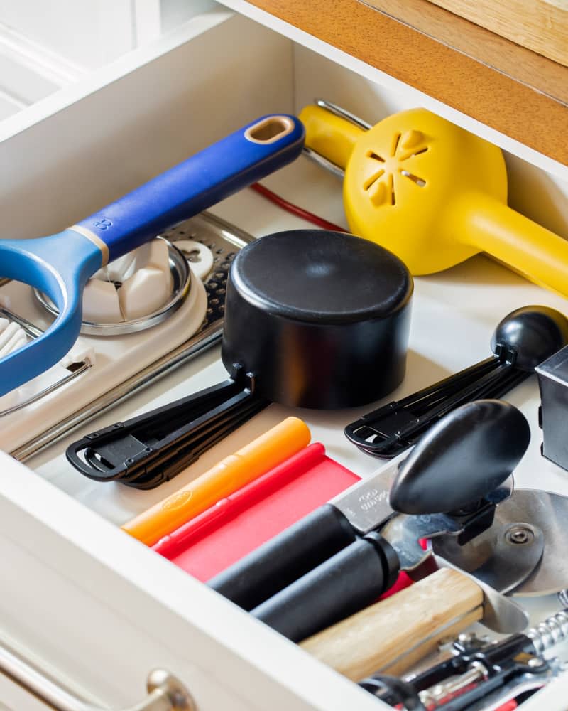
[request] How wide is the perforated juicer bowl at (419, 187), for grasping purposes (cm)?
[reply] About 7.2 cm across.
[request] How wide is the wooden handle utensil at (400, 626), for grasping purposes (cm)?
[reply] About 2.7 cm across.
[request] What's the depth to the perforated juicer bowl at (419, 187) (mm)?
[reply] It's 953 mm away.
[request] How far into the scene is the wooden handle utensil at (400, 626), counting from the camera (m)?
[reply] I'd say 0.742 m.
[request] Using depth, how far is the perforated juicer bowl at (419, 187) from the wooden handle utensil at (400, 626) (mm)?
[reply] Looks like 288 mm.
